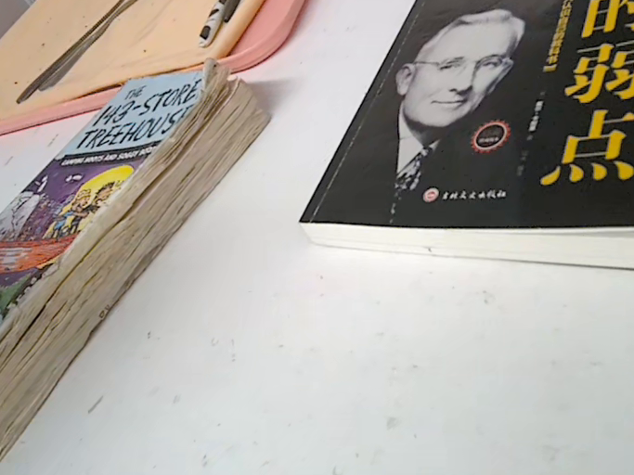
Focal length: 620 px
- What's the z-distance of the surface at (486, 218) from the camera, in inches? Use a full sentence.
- The range from the camera to the surface at (486, 218) is 8.0 in.
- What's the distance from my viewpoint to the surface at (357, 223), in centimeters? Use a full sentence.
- From the viewpoint of this photo, the surface at (357, 223) is 23.4 cm away.
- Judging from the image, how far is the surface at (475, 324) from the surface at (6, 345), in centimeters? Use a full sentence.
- distance from the surface at (475, 324) to the surface at (6, 345) is roughly 18.8 cm
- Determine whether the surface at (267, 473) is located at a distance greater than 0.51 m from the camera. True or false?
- False
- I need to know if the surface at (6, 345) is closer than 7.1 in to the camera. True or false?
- False
